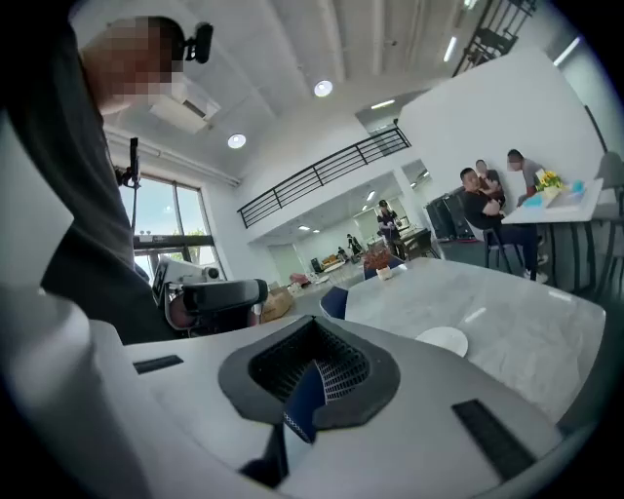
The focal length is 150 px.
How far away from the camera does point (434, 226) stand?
10.125 ft

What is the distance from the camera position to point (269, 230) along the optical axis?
183.62 inches

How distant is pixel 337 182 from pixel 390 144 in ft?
7.248

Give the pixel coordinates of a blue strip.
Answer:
(304, 400)

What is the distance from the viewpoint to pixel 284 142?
4.502 metres

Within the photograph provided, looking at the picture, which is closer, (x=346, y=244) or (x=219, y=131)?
(x=219, y=131)

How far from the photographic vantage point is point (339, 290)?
1.021m

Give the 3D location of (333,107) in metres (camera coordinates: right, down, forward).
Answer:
(0.713, -4.779, 4.027)

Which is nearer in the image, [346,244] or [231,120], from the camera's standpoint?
[231,120]

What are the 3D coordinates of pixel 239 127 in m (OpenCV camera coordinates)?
(-2.392, -3.782, 3.711)

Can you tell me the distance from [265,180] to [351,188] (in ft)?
9.581

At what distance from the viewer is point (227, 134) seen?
3762mm

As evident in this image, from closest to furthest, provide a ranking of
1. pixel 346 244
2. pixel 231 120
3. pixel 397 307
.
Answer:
1. pixel 397 307
2. pixel 231 120
3. pixel 346 244

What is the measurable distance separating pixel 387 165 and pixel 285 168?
322.4 centimetres

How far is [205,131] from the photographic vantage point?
10.428ft

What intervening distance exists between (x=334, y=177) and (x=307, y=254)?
15.517ft

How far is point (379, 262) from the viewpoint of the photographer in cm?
90.7

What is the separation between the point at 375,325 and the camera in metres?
0.519
